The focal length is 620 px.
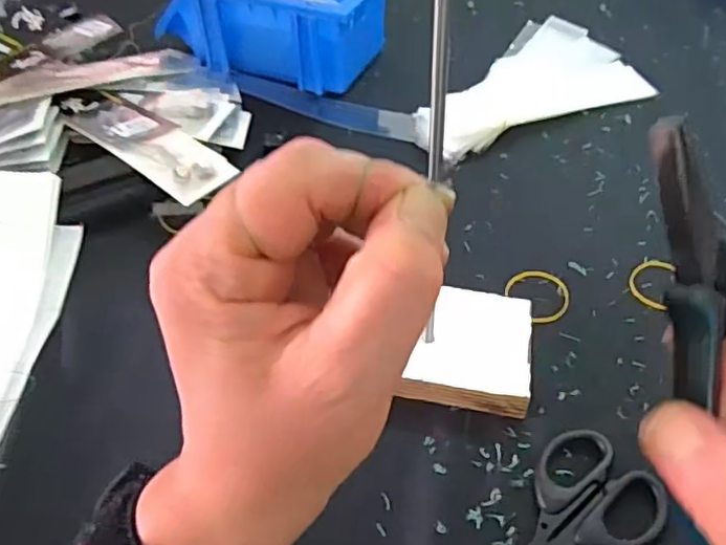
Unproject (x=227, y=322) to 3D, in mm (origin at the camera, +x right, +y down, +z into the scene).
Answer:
(-30, 12, 144)

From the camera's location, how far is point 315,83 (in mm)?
532

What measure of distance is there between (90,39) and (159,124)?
0.095 meters

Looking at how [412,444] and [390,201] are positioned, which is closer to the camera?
[390,201]

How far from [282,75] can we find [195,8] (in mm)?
87

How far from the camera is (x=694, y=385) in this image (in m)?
0.150

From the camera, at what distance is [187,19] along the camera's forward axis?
21.66 inches

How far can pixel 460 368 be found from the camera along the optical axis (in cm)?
32.5

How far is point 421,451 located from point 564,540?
0.078 m

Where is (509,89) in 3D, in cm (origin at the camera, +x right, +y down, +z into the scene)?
(12.5, -15.2, 51.9)

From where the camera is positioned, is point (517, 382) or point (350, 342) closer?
point (350, 342)

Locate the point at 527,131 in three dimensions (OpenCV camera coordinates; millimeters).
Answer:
(137, -115, 506)

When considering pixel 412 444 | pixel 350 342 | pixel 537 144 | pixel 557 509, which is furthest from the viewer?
pixel 537 144

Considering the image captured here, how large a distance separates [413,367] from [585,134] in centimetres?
29.1

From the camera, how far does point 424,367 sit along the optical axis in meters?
0.324

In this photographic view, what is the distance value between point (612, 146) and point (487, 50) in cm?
17.2

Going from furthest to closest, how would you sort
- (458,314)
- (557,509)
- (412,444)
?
(458,314) > (412,444) > (557,509)

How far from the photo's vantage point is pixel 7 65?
0.462 meters

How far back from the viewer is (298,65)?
529mm

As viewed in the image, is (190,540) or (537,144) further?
(537,144)

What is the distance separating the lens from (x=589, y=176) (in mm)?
464

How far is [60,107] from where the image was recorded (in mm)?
470
